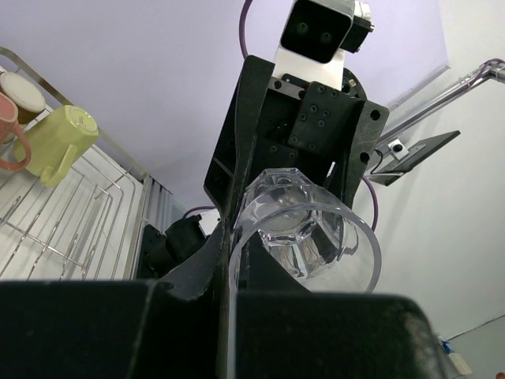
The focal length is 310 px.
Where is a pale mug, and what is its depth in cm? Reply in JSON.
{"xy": [65, 133], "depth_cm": 46.7}
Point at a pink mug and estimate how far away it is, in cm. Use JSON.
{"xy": [13, 125], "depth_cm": 38.0}
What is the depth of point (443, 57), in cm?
84.0
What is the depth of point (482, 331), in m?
1.73
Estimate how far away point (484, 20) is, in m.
0.81
